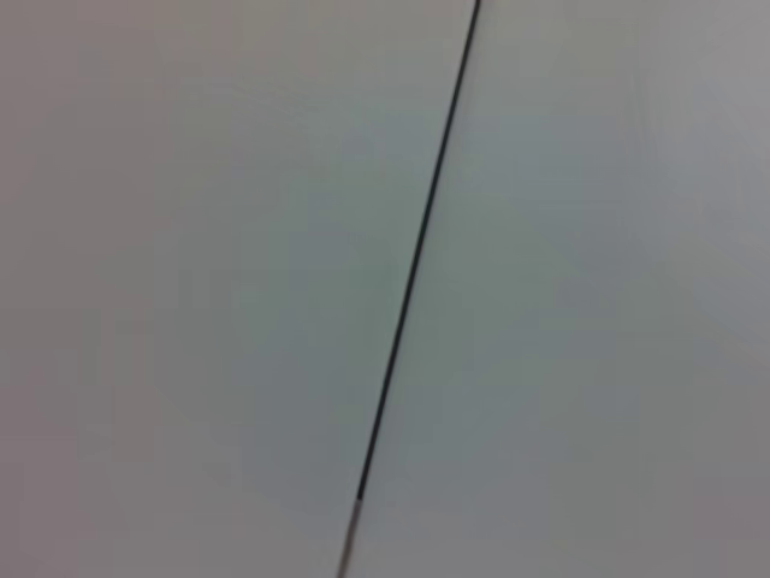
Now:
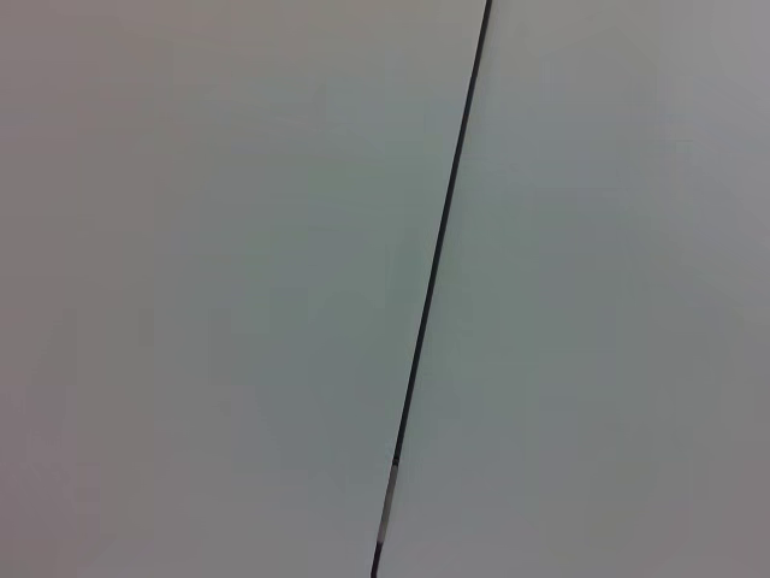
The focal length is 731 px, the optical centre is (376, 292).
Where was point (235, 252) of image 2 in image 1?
[179, 258]
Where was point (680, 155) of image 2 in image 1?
[667, 170]
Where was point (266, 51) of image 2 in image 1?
[222, 39]
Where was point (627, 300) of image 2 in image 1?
[609, 324]
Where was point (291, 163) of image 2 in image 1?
[246, 163]
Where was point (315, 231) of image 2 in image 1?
[271, 239]
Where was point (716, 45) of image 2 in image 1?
[708, 53]
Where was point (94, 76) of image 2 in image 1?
[29, 60]
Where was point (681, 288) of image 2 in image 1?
[667, 313]
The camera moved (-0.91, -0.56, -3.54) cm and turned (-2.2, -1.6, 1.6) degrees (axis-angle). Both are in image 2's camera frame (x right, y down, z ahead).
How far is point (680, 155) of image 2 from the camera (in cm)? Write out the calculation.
Same point in image 1: (667, 170)
Lens distortion: small
Without the rotation = (667, 170) rotated by (2.2, 1.6, -1.6) degrees = (689, 131)
Shift in y = 131 - 155 = -24 px
Pixels from centre = 131 - 292 = -161 px
Depth = (focal length × move down - pixels from centre × move ahead) / shift = (731 × (-0.56) - (-161) × (-3.54)) / (-24) = (-409.36 - 569.94) / (-24) = -979.3 / (-24) = 40.8 cm
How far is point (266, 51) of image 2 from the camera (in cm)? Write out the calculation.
Same point in image 1: (222, 39)
Lens distortion: small
Without the rotation = (222, 39) rotated by (2.2, 1.6, -1.6) degrees = (234, 13)
Shift in y = 13 - 51 = -38 px
Pixels from centre = 13 - 292 = -279 px
Depth = (focal length × move down - pixels from centre × move ahead) / shift = (731 × (-0.56) - (-279) × (-3.54)) / (-38) = (-409.36 - 987.66) / (-38) = -1397.02 / (-38) = 36.8 cm
